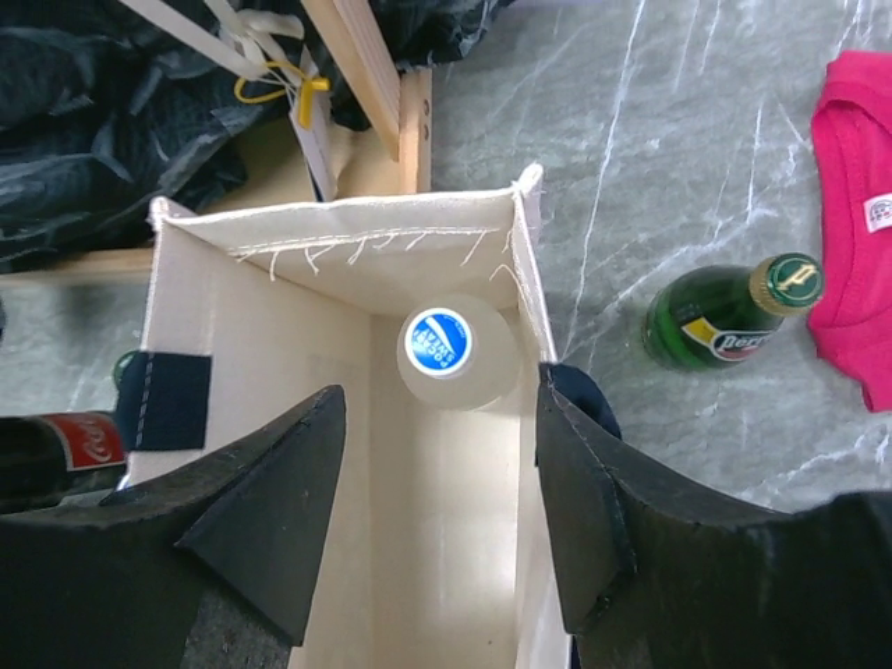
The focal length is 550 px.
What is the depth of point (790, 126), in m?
0.434
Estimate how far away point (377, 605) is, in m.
0.423
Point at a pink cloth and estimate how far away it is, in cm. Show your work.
Location: (850, 321)
Opposite edges: (850, 52), (850, 375)
Apparent size = 375 - 52 = 323 px
Physical size ≈ 24.8 cm
Distance from the camera = focal length × physical size / apparent size = 550 × 24.8 / 323 = 42.2 cm
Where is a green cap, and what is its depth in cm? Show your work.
Location: (788, 282)
Opposite edges: (786, 254), (786, 315)
Apparent size = 315 - 254 = 61 px
Physical size ≈ 2.7 cm
Distance from the camera = focal length × physical size / apparent size = 550 × 2.7 / 61 = 24.3 cm
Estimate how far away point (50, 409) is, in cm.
48.9
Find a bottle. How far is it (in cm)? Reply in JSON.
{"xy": [714, 317], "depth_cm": 29.9}
